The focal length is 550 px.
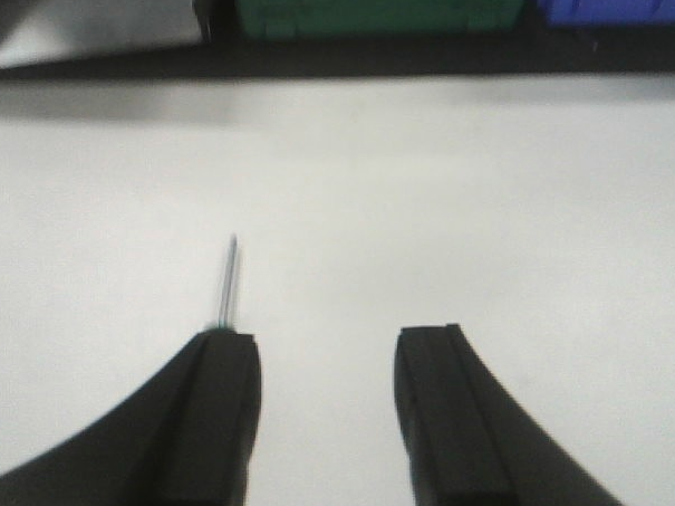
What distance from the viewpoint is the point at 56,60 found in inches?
25.98

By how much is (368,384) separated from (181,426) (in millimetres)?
333

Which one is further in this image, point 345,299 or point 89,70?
point 89,70

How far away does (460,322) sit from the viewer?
44.2cm

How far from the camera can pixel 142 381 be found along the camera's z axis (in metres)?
0.403

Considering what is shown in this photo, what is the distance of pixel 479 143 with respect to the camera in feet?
1.945

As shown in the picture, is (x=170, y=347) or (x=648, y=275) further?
(x=648, y=275)

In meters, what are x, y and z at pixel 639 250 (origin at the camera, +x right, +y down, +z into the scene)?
(0.266, -0.002, 0.496)

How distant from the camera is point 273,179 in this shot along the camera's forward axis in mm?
549

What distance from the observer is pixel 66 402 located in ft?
1.282

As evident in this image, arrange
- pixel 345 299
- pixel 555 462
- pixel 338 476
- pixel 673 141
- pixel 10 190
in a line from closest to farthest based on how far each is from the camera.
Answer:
pixel 555 462, pixel 338 476, pixel 345 299, pixel 10 190, pixel 673 141

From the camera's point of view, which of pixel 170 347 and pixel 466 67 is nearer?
pixel 170 347

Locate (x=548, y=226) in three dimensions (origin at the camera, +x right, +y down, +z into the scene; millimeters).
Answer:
(194, -25, 514)

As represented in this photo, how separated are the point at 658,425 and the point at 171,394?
40.2 centimetres

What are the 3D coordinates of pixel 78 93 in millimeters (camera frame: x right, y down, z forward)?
(-306, -189, 645)

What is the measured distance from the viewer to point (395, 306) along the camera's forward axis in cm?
45.0

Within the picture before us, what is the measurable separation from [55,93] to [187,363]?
0.663 meters

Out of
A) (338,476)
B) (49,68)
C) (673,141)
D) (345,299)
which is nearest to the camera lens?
(338,476)

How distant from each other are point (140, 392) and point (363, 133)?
1.767 feet

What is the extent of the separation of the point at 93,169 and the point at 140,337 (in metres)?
0.218

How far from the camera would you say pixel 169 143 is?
58.3 cm

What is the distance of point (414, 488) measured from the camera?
96 millimetres

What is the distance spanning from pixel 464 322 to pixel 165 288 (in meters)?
0.244
